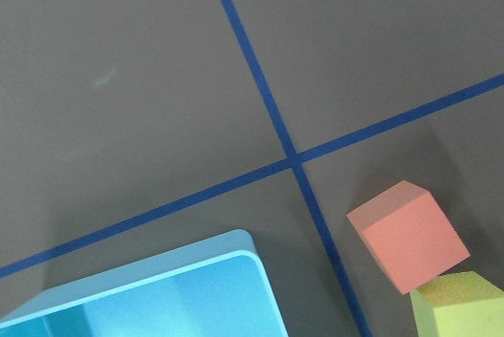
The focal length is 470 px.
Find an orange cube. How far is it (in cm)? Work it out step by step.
Position in the image: (413, 243)
Edge pixels: (381, 193), (435, 276)
Apparent size = sqrt((435 - 381)^2 + (276 - 193)^2) = 99 px
Actual size: about 8.2 cm
Distance from the camera = focal length * actual size / apparent size = 470 * 8.2 / 99 = 38.9 cm
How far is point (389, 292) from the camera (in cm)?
41.8
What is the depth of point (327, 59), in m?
0.426
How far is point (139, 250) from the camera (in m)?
0.438
